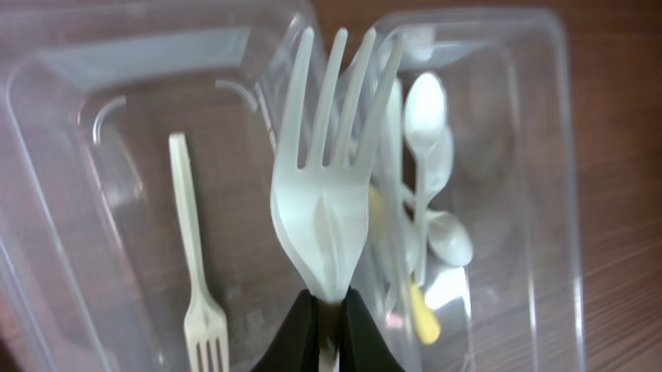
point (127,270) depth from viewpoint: 21.2 cm.
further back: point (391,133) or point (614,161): Point (614,161).
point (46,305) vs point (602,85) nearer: Point (46,305).
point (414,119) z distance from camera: 26.4 cm.
